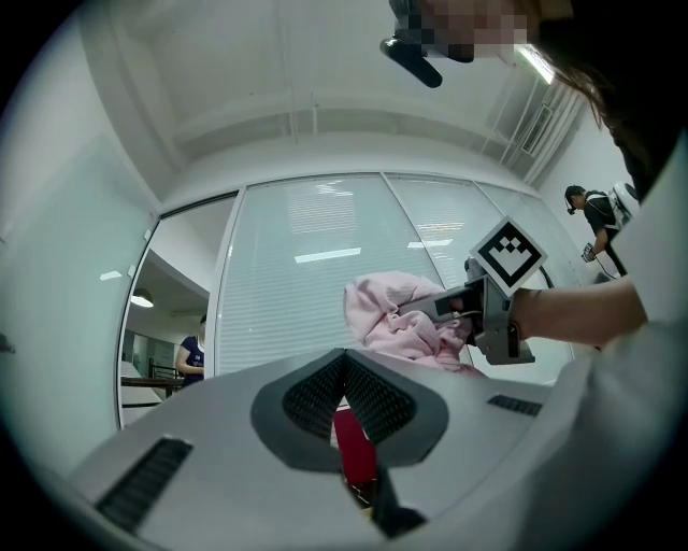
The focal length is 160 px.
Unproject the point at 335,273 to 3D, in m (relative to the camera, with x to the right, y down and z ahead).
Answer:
(-0.038, 0.003, 0.754)

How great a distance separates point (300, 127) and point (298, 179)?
1162 millimetres

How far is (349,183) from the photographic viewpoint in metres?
1.106

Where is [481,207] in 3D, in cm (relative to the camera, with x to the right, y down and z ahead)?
(120.4, -58.2, 111.6)

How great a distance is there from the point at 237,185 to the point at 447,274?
5.217 feet

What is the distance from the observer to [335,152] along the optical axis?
1388 mm

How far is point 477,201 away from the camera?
1154mm

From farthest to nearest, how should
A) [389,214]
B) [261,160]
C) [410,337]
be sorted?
[261,160] → [389,214] → [410,337]

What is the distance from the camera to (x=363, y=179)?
3.766 ft

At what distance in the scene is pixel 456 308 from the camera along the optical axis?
0.174 metres

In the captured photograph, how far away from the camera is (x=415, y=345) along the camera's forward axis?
0.181 m

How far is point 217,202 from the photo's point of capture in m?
1.071

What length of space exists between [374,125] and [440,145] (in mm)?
995

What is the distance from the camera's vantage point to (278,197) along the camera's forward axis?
1.013 meters

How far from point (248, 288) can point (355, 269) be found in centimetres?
51.4

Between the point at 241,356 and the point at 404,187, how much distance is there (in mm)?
1458

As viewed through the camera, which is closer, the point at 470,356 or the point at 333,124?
the point at 470,356

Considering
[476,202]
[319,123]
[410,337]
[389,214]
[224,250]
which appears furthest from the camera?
[319,123]

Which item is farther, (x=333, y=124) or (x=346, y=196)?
(x=333, y=124)

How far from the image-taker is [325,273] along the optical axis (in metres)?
0.753

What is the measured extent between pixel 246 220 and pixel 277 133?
1.612 meters

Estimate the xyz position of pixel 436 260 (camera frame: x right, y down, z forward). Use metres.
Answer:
(0.501, -0.066, 0.804)

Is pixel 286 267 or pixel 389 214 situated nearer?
pixel 286 267
